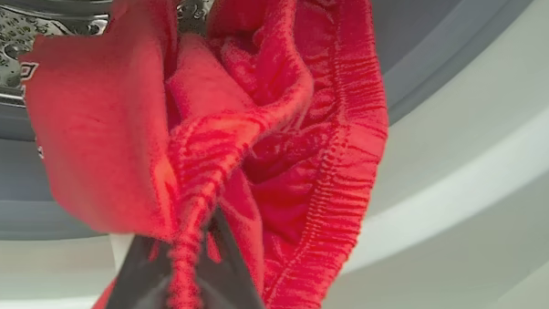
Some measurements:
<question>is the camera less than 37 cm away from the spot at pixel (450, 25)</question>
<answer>Yes.</answer>
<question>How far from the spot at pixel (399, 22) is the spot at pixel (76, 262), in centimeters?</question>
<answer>I get 19.2 cm.</answer>
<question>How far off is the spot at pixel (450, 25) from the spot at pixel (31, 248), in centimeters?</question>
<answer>About 21.2 cm apart.</answer>
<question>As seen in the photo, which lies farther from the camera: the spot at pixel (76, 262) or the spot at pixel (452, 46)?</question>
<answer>The spot at pixel (76, 262) is the farther one.</answer>
